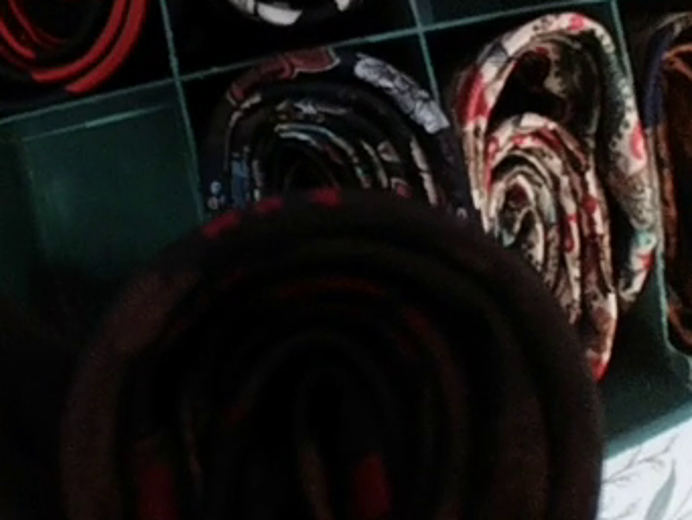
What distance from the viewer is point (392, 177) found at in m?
0.17

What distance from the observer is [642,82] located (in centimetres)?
17.6

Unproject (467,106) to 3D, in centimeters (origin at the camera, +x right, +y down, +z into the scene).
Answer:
(2.9, -3.6, 16.1)

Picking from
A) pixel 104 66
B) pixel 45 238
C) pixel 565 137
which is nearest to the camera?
pixel 104 66

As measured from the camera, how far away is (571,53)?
0.18 metres

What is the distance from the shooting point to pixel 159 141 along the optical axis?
213mm

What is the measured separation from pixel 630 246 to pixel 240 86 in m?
0.11

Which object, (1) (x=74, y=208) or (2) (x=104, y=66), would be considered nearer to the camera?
(2) (x=104, y=66)

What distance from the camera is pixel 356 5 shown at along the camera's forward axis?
6.12 inches

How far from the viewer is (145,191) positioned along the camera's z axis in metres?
0.21

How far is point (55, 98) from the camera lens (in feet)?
0.47

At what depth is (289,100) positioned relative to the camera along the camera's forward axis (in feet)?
0.53

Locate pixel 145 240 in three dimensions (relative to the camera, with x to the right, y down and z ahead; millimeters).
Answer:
(-64, -6, 216)

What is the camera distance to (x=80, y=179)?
0.21m

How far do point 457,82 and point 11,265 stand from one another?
13.0cm

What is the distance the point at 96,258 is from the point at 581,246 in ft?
0.49

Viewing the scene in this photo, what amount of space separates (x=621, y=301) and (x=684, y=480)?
6.23 inches

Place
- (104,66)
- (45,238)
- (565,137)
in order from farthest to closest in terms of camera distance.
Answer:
1. (45,238)
2. (565,137)
3. (104,66)

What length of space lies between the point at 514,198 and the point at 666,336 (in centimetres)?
6.2

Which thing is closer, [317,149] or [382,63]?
[382,63]

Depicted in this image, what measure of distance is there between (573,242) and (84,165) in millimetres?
152

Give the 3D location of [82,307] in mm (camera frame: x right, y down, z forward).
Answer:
(-85, 17, 213)

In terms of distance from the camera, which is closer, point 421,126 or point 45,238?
point 421,126
